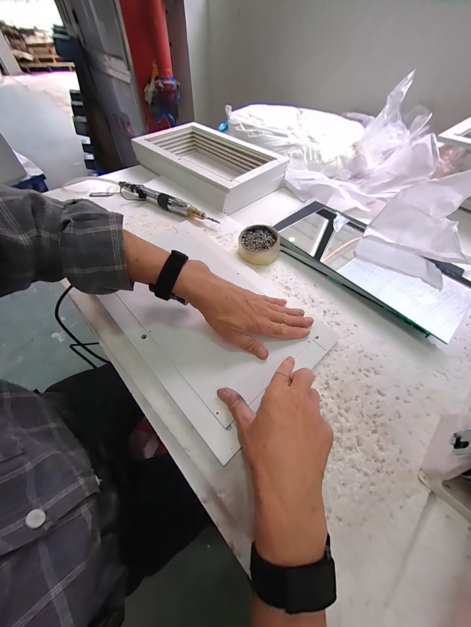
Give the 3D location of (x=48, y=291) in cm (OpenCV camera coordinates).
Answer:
(-128.6, -15.3, 153.4)

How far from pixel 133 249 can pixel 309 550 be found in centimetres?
33.3

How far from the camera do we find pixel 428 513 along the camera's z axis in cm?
25.5

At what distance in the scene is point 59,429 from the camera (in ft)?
0.990

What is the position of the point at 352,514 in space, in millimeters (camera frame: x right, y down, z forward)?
(131, 226, 250)

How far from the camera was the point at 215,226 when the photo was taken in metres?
0.547

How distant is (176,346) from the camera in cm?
34.4

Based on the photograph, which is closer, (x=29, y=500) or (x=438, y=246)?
(x=29, y=500)

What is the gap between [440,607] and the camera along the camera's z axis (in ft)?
0.700

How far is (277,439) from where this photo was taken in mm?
213

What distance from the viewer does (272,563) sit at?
16.6cm

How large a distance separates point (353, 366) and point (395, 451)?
11.5 centimetres

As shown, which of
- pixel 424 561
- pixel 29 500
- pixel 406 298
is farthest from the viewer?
pixel 406 298

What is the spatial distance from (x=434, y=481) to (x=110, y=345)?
0.472 metres

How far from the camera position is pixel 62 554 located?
0.675ft

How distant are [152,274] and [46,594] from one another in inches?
11.70

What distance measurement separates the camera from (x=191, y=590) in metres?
0.717

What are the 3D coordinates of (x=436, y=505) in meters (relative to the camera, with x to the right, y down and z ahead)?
(0.233, 0.223, 0.259)

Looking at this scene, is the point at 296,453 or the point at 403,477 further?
the point at 403,477

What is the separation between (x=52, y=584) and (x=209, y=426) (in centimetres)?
17.5

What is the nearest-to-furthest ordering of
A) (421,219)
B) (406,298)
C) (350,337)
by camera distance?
(350,337) → (406,298) → (421,219)

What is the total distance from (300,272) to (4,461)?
18.99 inches
